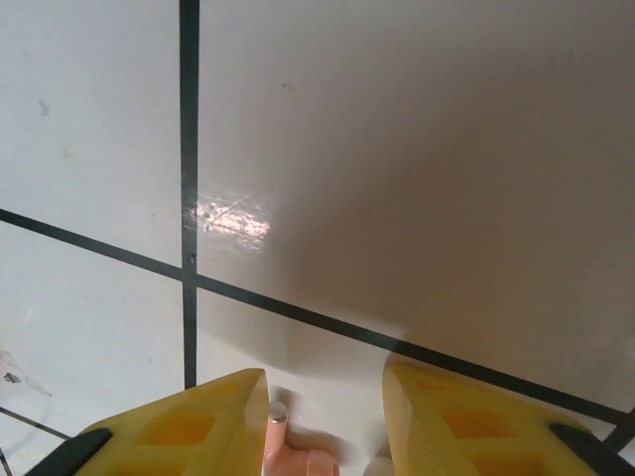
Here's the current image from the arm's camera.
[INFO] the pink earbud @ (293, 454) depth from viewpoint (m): 0.11
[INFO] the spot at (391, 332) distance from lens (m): 0.08
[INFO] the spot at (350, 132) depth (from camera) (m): 0.07
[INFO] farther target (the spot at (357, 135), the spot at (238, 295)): spot at (238, 295)
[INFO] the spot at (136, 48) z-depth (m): 0.07
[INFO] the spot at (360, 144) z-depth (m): 0.07
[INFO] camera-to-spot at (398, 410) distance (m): 0.08
